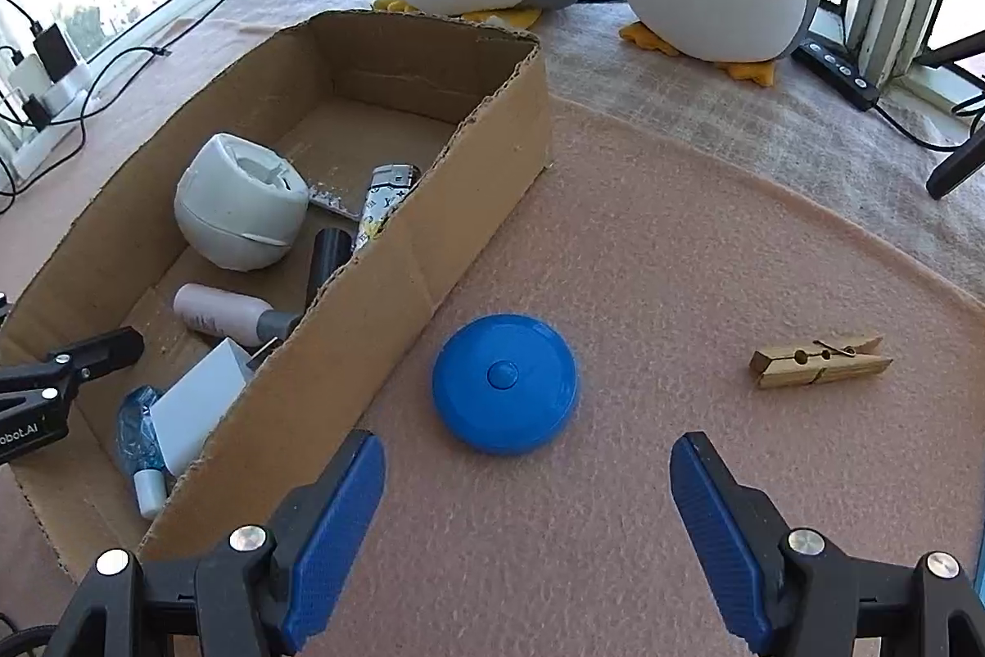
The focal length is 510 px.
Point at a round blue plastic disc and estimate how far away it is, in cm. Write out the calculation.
Location: (507, 374)
Endpoints: (433, 384), (577, 384)
Apparent size = 577 − 433 = 144 px
Real size ≈ 4.9 cm
Depth = focal length × real size / apparent size = 510 × 4.9 / 144 = 17.4 cm
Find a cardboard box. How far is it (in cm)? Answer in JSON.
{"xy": [343, 93], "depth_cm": 28.0}
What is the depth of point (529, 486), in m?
0.16
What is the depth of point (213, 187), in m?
0.17
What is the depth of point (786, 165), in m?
0.23
